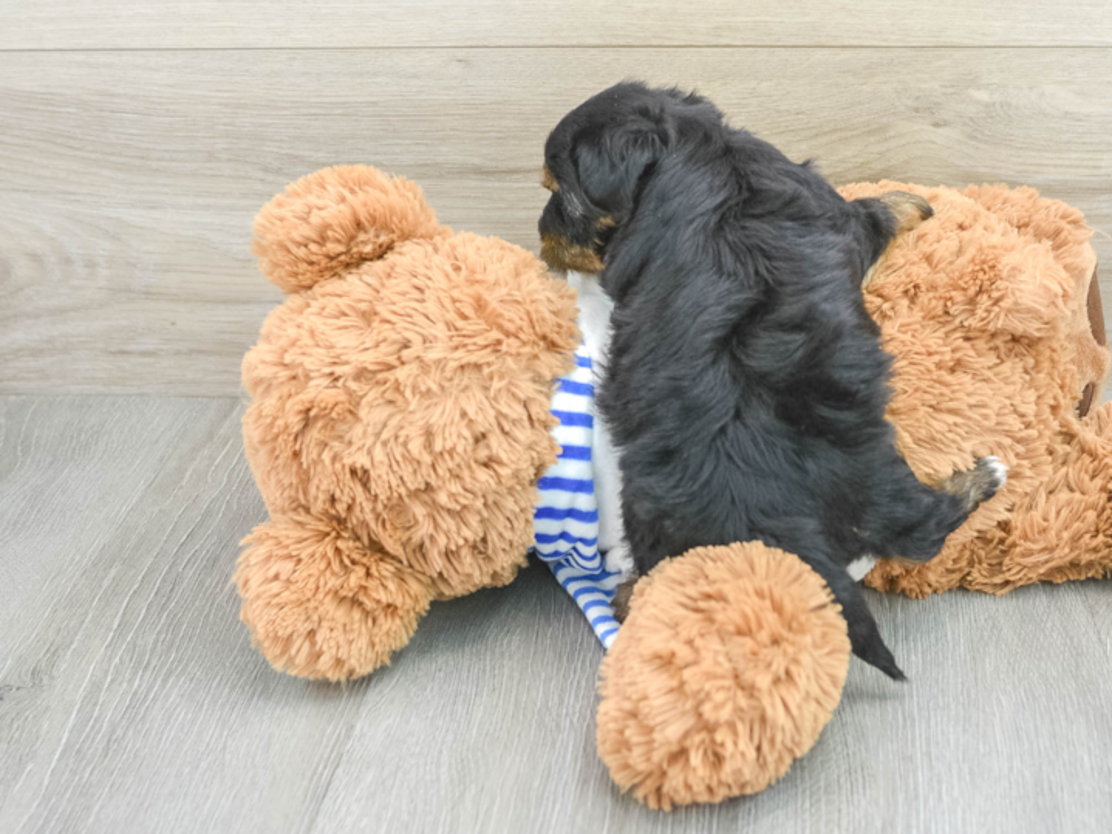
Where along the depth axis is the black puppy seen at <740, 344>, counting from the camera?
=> approximately 535 millimetres
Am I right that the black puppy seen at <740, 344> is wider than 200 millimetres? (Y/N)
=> N
